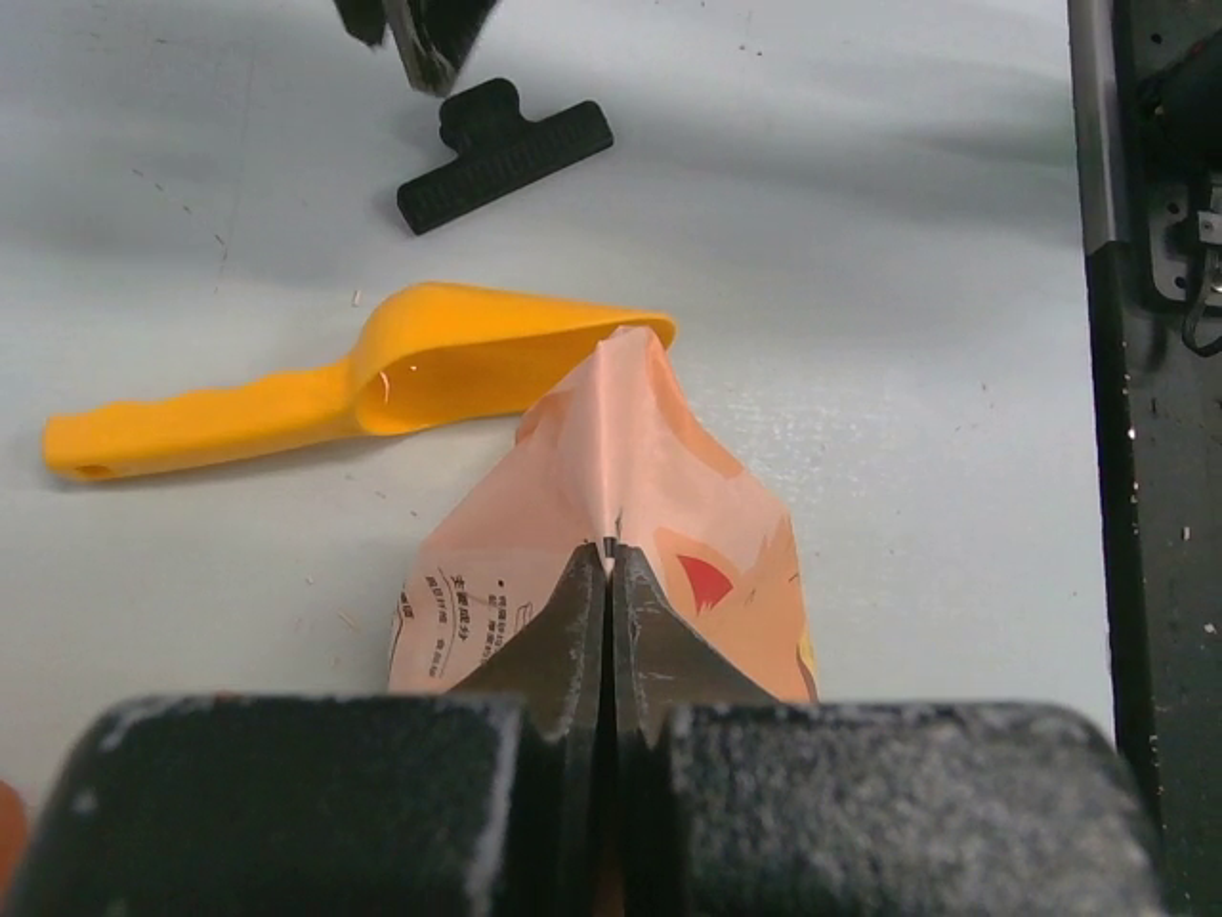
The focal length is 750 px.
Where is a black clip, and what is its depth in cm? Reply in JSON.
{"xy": [506, 151], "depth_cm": 32.5}
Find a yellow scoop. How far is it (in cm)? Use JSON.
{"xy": [443, 354], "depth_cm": 26.0}
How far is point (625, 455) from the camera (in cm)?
15.4
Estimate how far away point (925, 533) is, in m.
0.320
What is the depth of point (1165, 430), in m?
0.344
